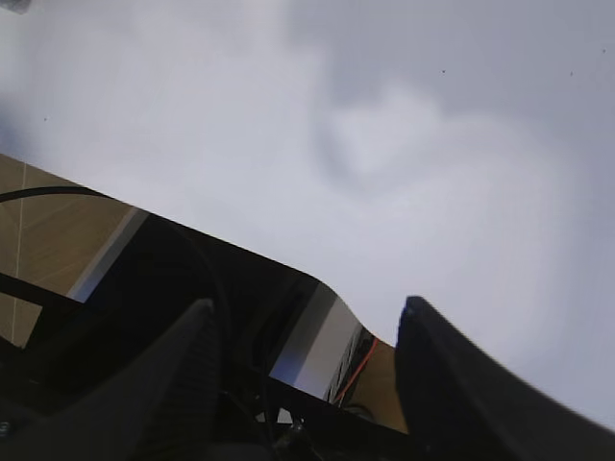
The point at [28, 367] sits 37 cm from the camera.
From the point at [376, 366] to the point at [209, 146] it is 96 cm.
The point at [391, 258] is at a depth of 27 cm.
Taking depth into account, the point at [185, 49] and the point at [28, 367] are 28 cm apart.
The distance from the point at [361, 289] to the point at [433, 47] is 14 cm.
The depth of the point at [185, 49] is 26 cm.
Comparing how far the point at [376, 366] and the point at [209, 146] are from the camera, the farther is the point at [376, 366].
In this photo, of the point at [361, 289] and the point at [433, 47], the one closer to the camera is the point at [433, 47].
